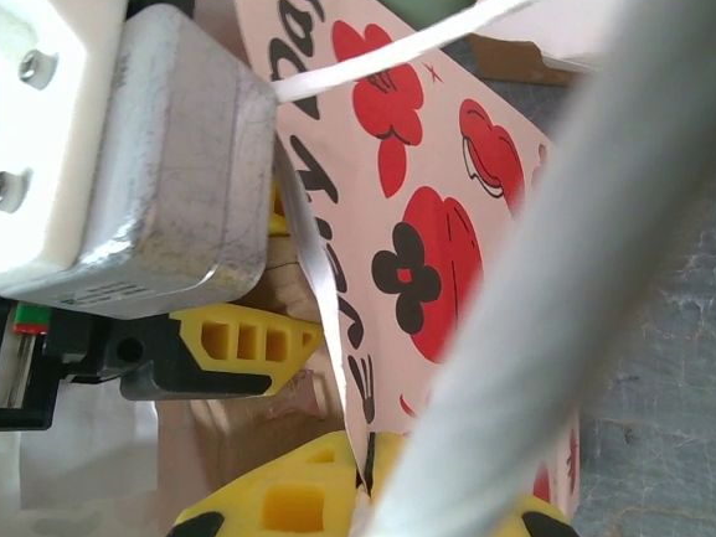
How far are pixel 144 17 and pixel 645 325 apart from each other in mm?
359

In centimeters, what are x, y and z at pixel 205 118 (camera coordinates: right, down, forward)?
(-2.3, -2.2, 7.2)

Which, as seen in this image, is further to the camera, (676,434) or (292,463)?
(676,434)

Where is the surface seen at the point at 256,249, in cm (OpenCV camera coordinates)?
(-1.6, -0.3, 7.8)

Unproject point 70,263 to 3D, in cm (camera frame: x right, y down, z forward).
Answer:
(-3.9, -0.1, 6.6)

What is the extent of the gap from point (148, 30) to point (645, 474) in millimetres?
364

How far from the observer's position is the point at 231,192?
75 millimetres

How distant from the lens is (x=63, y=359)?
11.3cm

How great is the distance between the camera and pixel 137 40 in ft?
0.23

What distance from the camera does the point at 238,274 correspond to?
2.99 inches

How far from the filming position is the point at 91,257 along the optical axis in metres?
0.07

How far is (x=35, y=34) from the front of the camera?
0.07 meters

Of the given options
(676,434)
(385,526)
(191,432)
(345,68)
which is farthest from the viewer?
(676,434)

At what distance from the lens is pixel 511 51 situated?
39.0cm

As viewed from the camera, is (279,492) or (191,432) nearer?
(279,492)

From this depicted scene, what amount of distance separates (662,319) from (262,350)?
0.985 feet

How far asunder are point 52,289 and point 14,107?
27mm

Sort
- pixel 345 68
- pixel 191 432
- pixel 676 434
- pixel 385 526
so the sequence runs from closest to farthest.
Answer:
pixel 385 526
pixel 345 68
pixel 191 432
pixel 676 434

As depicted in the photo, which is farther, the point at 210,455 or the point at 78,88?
the point at 210,455

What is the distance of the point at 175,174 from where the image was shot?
0.07 m

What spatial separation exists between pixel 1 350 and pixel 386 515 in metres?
0.10

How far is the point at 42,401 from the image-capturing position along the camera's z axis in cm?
11.8

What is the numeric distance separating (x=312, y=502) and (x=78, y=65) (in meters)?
0.07
